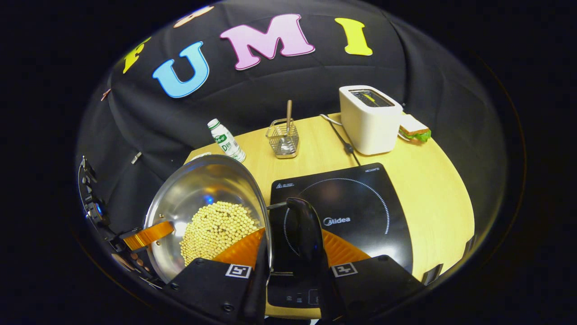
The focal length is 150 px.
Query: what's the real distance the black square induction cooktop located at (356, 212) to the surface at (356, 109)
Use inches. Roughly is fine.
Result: 11 in
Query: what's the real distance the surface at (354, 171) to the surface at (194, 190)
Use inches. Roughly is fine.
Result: 13 in
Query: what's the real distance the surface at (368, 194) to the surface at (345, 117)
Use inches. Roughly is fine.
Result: 13 in
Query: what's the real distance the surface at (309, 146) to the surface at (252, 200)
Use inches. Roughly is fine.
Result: 14 in
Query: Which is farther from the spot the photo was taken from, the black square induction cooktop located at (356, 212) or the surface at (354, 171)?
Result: the surface at (354, 171)
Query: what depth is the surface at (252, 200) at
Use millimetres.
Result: 190 mm
